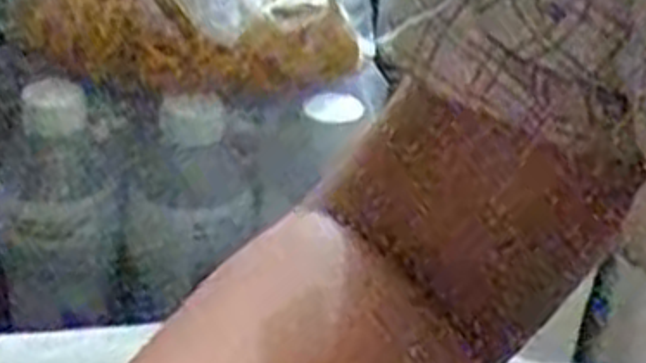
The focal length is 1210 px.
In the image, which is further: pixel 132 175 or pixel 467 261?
pixel 132 175

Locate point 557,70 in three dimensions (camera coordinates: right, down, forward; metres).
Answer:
(0.054, -0.026, 0.284)

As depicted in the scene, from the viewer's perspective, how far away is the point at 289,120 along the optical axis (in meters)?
0.56

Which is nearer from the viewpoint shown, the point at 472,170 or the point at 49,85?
the point at 472,170

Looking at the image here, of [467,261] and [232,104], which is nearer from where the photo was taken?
[467,261]

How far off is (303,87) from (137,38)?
0.08 metres

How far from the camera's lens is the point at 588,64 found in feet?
0.92

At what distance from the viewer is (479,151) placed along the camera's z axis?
315 millimetres

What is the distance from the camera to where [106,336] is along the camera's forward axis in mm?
409

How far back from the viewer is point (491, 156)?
1.034 feet

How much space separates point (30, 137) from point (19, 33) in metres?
0.05

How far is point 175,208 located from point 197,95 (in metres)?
0.05

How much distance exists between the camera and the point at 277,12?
0.55 m

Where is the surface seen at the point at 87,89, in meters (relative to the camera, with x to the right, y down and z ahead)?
(-0.110, -0.043, 0.558)

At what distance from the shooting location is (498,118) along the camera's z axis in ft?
1.01

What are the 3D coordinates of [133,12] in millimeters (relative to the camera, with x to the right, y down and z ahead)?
(-88, -78, 556)

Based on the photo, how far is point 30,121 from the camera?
0.55 metres

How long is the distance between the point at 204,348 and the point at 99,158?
0.25 m

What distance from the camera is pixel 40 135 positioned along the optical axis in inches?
21.79

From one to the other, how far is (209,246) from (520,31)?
0.31 metres

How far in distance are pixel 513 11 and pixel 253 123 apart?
0.957ft
